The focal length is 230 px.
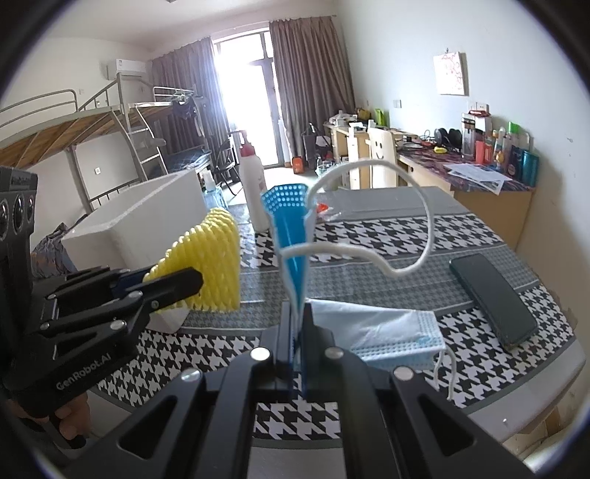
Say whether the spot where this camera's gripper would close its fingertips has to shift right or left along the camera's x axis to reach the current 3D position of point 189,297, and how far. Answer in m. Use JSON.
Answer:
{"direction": "left", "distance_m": 0.068}

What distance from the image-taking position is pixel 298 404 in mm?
168

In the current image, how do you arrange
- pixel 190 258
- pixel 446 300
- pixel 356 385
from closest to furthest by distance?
pixel 356 385 < pixel 190 258 < pixel 446 300

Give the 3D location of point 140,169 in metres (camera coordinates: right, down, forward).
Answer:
(-1.278, -0.672, 1.450)

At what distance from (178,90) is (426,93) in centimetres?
288.4

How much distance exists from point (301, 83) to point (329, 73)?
48.2cm

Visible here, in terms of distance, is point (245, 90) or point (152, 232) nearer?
point (152, 232)

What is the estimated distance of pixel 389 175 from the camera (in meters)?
1.029

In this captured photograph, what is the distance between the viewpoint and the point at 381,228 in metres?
0.385

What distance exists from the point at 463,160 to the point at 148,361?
1.259 meters

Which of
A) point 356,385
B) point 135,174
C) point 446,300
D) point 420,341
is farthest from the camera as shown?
point 135,174

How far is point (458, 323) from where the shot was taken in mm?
201

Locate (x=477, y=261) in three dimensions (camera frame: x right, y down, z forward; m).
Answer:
(0.270, 0.016, 0.256)

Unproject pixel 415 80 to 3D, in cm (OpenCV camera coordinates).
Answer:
(96.2, -138.1, 124.1)

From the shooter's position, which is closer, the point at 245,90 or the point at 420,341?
the point at 420,341

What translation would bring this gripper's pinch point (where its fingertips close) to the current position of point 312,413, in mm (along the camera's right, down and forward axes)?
(13, 104, 30)

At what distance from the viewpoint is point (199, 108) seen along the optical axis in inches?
109.34

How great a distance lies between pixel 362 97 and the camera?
2591mm

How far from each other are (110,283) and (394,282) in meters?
0.300

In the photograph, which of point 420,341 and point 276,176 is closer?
point 420,341

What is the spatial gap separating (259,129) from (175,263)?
391.8cm

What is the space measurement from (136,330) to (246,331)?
174mm

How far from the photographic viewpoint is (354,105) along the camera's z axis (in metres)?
3.009

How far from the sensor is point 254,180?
37.8 centimetres

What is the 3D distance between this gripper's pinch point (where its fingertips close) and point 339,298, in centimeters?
15.0

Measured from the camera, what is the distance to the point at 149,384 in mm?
185

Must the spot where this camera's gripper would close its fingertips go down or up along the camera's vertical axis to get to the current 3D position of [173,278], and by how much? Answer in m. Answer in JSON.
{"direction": "up", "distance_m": 0.021}
